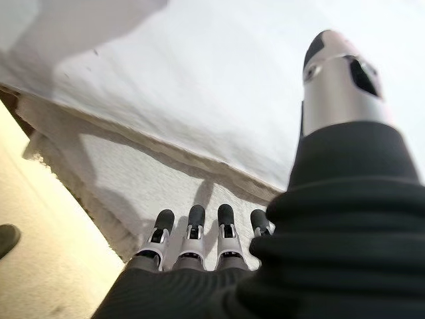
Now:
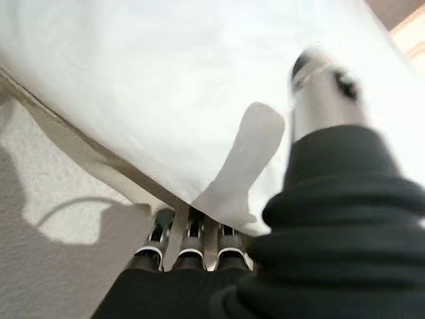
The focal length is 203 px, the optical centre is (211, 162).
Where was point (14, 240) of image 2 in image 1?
[173, 213]
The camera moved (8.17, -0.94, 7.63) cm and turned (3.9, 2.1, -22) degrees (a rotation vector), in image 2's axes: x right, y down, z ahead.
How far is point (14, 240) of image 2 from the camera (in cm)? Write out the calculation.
In image 1: (173, 213)
Lens distortion: small
With the camera's turn undone = (173, 213) rotated by (-3.9, -2.1, 22) degrees = (145, 208)
Parallax in x = 145 - 14 = 131 px
Pixels from centre = 145 - 211 = -66 px
Depth = (focal length * move right - pixels from centre * move ahead) / parallax = (203 * 8.17 - (-66) * 7.63) / 131 = (1658.51 - (-503.58)) / 131 = 2162.09 / 131 = 16.5 cm
